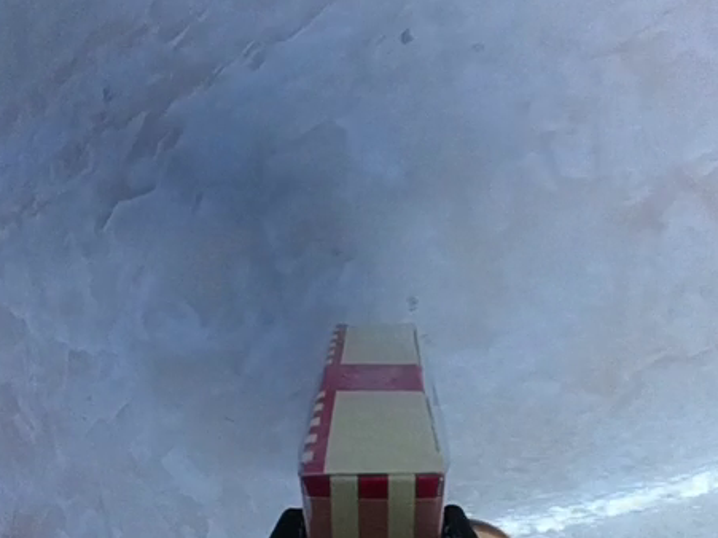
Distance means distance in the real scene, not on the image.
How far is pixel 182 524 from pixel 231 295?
98mm

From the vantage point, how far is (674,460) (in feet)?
0.58

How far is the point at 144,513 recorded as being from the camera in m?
0.20

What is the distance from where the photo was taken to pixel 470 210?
17.6 centimetres

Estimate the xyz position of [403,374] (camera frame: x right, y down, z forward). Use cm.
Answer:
(0.8, 2.0, 10.4)

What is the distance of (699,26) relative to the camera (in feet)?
0.52

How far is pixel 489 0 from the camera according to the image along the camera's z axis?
167mm

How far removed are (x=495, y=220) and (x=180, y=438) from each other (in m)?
0.14

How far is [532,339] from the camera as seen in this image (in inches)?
7.00

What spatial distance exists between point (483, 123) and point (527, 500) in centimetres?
13.1

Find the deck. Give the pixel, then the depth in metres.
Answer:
(371, 452), 0.076 metres

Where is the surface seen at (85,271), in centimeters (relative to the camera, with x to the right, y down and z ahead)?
(-10.3, 0.1, 19.5)

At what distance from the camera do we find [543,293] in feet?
0.58

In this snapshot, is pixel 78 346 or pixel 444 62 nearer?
pixel 444 62

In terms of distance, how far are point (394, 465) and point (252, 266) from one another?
0.406ft

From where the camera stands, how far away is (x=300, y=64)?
177mm

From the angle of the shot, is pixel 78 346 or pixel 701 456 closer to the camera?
pixel 701 456

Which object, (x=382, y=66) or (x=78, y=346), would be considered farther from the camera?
(x=78, y=346)
